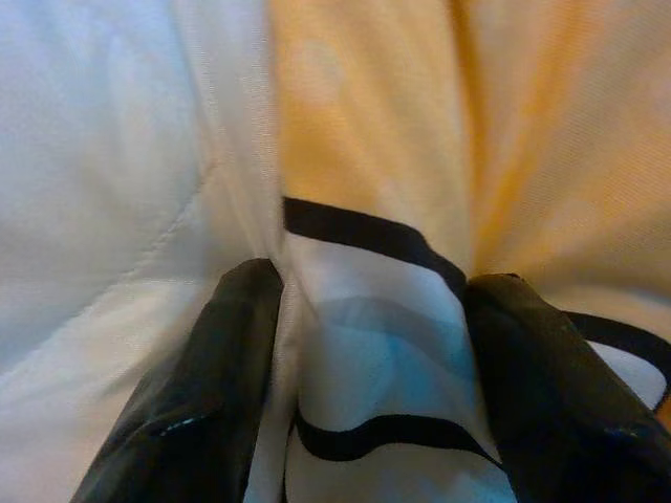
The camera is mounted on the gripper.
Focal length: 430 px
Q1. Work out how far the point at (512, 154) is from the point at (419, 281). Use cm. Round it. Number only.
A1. 3

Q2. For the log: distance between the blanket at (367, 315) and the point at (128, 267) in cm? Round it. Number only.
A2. 5

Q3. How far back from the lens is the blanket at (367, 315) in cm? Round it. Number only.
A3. 8

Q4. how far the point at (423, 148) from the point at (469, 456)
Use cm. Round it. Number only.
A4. 6

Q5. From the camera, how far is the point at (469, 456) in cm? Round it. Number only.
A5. 8

